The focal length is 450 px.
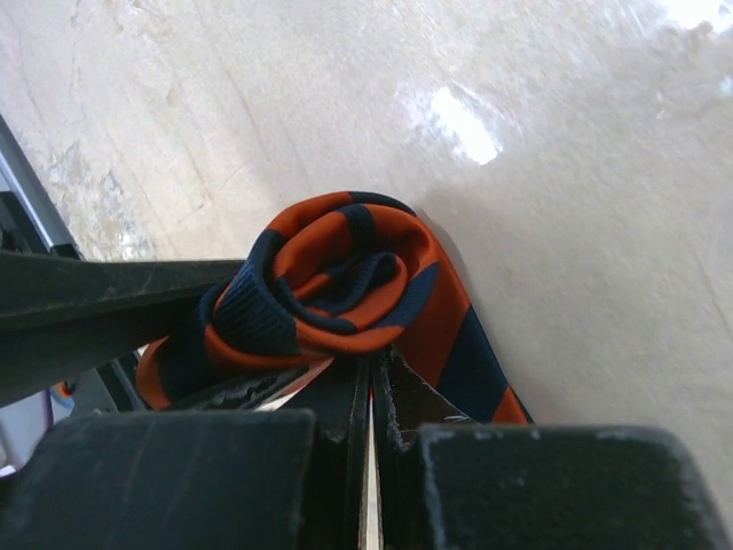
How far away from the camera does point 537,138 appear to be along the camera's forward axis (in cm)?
11.0

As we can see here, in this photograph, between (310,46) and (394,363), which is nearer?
(394,363)

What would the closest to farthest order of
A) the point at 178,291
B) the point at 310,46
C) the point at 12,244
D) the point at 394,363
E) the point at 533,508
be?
the point at 533,508
the point at 178,291
the point at 394,363
the point at 310,46
the point at 12,244

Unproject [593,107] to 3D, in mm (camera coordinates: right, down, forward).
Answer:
(49, -40, 101)

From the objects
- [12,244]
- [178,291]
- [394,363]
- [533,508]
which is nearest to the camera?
[533,508]

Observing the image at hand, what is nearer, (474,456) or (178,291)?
(474,456)

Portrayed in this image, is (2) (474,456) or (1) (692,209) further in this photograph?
(1) (692,209)

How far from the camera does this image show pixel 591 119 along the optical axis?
0.10 meters

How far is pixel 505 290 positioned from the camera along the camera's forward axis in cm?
12.5

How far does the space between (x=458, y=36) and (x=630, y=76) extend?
1.70 inches

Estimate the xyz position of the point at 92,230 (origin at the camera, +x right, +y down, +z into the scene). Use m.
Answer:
(-0.176, -0.032, 0.278)

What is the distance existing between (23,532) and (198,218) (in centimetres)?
19.1

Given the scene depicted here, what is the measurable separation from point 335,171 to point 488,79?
5.8cm

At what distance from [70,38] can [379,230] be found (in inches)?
9.10

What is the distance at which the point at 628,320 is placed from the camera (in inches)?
4.25

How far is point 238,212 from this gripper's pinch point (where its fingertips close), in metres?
0.08

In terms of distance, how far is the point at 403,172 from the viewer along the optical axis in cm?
13.5

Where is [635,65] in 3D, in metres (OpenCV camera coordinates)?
(0.055, -0.046, 0.095)

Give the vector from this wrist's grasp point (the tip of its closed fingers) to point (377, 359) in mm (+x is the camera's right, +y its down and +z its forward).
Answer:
(2, 2, -35)

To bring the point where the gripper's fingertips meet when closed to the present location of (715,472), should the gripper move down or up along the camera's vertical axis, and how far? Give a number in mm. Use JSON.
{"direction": "down", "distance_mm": 27}

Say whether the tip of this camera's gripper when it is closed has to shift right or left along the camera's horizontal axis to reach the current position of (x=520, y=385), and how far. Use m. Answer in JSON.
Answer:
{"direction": "right", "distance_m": 0.043}

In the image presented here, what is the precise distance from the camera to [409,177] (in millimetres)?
134

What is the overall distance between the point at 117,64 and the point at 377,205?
0.584ft

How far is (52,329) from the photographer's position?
0.236 feet

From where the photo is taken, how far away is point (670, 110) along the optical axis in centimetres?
9.3

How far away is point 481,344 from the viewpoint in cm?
12.9

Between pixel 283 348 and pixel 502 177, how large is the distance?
7.1 centimetres
